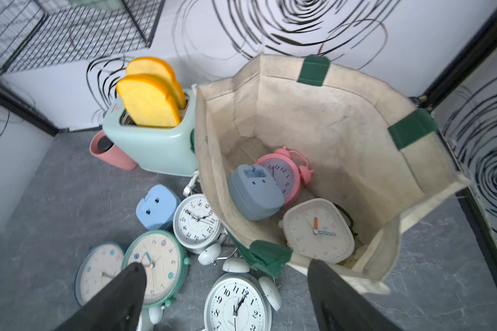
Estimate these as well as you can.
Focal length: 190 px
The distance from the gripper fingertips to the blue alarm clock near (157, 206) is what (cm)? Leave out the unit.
36.6
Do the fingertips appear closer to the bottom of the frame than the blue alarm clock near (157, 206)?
yes
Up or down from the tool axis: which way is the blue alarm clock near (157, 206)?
down
